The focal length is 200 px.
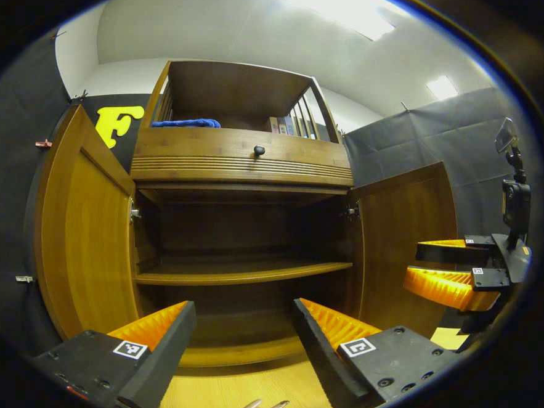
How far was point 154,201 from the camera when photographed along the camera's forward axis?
51.6 centimetres

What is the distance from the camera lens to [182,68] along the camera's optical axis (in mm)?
517

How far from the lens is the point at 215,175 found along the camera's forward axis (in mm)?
399

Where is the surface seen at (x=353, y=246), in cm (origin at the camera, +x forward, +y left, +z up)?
(48.4, -22.2, -12.5)

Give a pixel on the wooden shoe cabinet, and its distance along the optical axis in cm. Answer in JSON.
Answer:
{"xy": [242, 171], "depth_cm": 42.3}

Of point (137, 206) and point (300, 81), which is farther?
point (300, 81)

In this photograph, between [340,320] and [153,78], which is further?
[153,78]

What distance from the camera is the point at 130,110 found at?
731mm

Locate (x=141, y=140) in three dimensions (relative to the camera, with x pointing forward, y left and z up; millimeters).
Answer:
(358, 291, 173)

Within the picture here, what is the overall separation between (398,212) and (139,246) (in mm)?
584

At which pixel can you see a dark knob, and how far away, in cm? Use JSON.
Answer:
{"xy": [259, 150], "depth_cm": 42.7}

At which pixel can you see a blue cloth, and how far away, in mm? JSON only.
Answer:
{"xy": [185, 123], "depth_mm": 446}

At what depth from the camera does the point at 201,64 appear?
0.522 meters

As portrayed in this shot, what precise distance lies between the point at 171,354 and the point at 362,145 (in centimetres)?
143.1

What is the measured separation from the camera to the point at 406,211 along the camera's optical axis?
13.91 inches

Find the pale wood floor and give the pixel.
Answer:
[229,396]

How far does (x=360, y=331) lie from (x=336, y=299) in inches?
21.07

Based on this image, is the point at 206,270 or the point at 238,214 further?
the point at 238,214

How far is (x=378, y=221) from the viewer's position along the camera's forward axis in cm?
42.0

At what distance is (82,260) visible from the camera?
11.9cm

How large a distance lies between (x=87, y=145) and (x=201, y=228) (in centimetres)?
61.5
